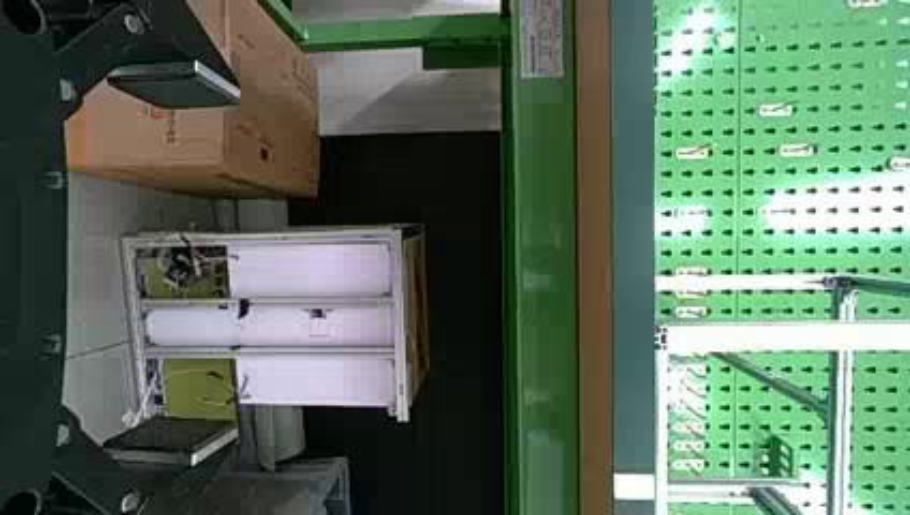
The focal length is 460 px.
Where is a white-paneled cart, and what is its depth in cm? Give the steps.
Position in the image: (299, 303)
Edge pixels: (274, 235), (278, 405)
Size in the image = √((278 - 274)² + (405 - 235)²) = 170 px
True size ≈ 33.0 cm
Depth = focal length · true size / size in the image = 460 · 33.0 / 170 = 89.3 cm
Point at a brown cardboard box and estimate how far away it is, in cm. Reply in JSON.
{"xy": [232, 151], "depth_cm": 74.6}
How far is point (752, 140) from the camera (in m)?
1.138
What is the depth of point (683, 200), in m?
1.160
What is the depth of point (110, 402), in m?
0.851
